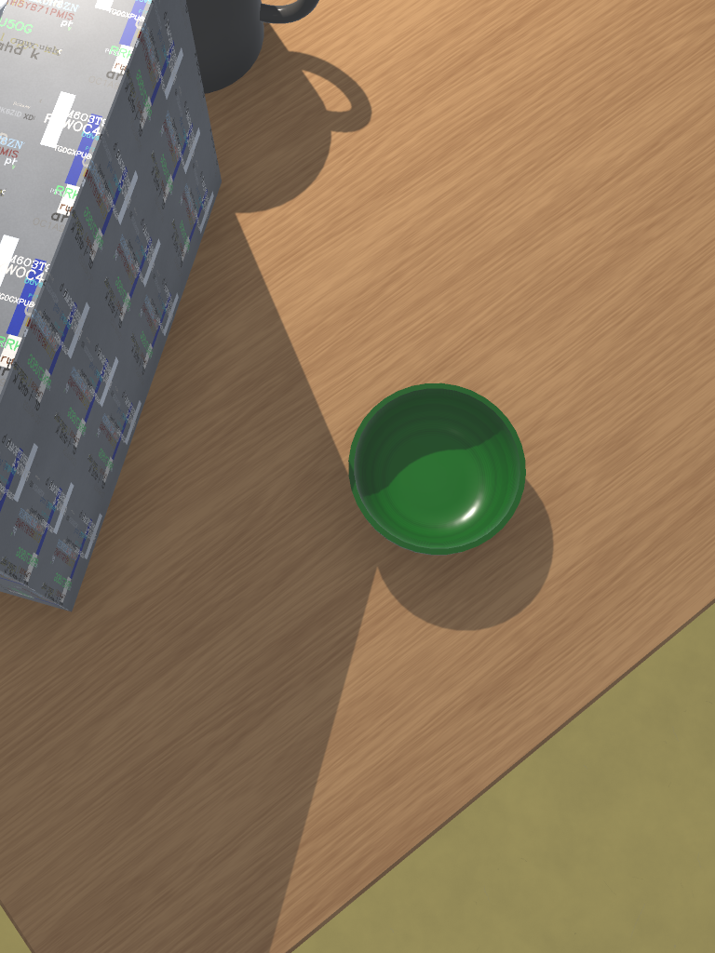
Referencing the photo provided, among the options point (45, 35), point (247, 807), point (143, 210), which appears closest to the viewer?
point (45, 35)

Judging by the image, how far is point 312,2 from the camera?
0.633m

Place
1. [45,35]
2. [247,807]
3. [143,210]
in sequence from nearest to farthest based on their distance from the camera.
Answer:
1. [45,35]
2. [143,210]
3. [247,807]

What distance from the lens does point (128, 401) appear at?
0.580 metres

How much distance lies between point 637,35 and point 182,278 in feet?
1.049

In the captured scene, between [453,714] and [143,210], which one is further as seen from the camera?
[453,714]

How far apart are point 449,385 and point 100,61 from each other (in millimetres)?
240

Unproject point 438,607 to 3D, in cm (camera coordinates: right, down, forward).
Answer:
(4.3, 7.0, 58.9)

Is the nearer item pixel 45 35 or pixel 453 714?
pixel 45 35

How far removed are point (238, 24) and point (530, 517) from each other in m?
0.322

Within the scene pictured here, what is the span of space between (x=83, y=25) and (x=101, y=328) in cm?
12.8

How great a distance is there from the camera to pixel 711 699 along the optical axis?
1.249 meters

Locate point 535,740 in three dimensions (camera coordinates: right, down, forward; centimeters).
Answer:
(9.2, 13.6, 57.2)

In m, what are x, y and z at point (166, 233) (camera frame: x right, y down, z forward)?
(-0.098, -0.124, 0.565)

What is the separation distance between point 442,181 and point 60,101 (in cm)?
27.1

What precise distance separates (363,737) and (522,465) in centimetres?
16.3

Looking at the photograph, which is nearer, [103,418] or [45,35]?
[45,35]

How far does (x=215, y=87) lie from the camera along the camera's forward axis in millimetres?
663

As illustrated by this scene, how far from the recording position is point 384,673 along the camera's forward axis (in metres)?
0.580

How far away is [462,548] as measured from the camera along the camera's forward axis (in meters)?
0.567

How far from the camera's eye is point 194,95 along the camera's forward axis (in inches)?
21.56

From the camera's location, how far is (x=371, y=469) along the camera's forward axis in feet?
1.960

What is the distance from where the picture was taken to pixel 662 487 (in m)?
0.608
